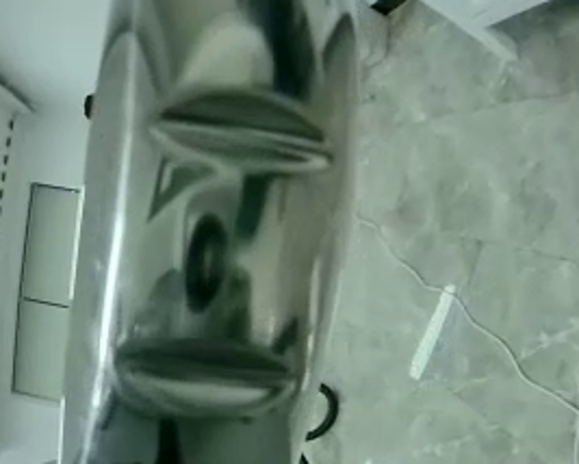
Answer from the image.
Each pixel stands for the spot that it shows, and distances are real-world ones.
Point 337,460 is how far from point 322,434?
Looks like 0.14 m.
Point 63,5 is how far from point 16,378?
Looks like 5.14 m.
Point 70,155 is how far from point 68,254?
Looks like 1.41 m.
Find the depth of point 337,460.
Approximately 1.14 m.
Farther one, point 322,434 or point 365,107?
The more distant is point 365,107.
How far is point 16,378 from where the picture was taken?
3.51 m from the camera.
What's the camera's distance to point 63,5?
1.52 m or so.
